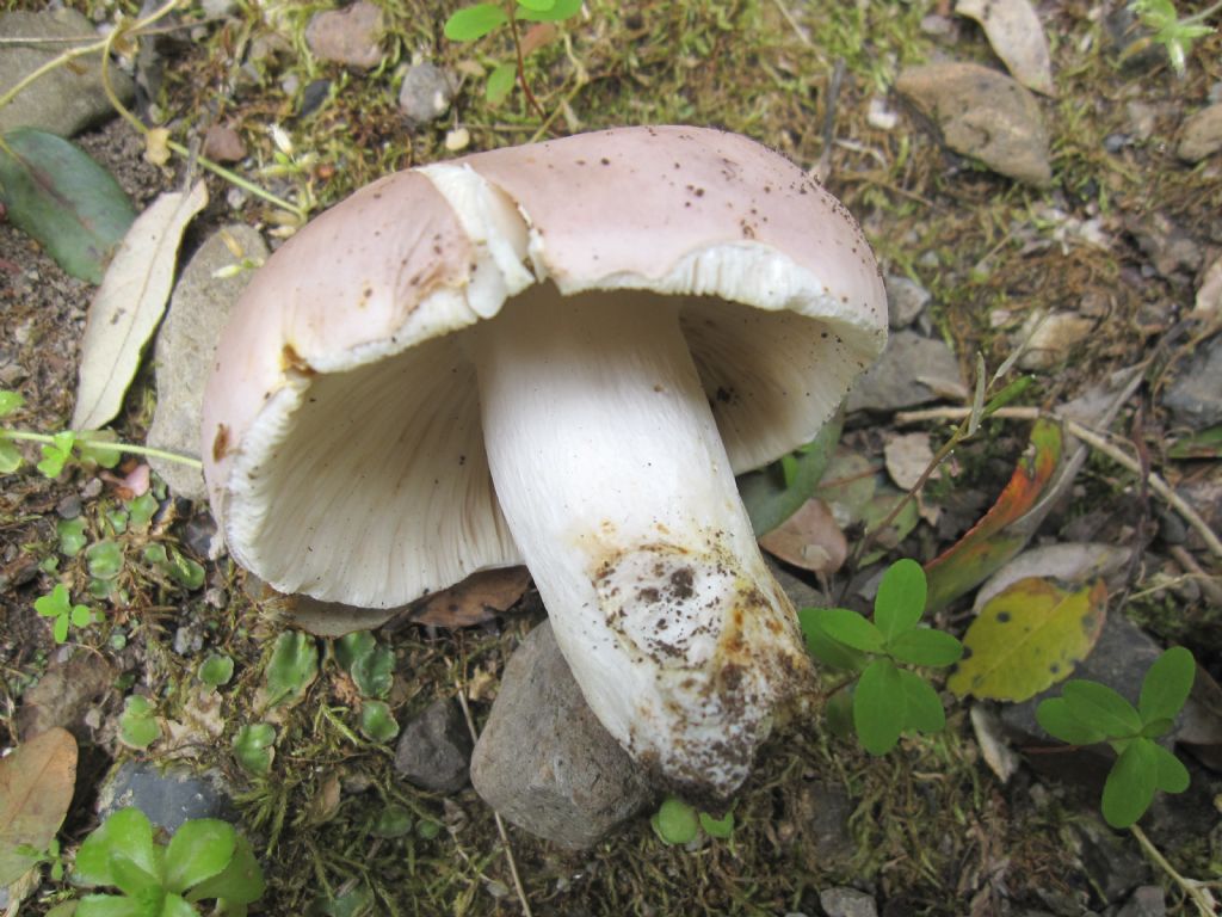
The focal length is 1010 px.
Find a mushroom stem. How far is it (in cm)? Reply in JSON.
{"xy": [637, 528], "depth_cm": 14.3}
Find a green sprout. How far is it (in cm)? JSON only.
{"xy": [881, 657], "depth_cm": 15.5}
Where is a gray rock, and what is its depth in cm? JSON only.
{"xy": [195, 349], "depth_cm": 18.6}
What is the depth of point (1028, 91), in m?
0.205
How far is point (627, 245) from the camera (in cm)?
11.6
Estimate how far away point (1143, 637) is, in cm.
17.9
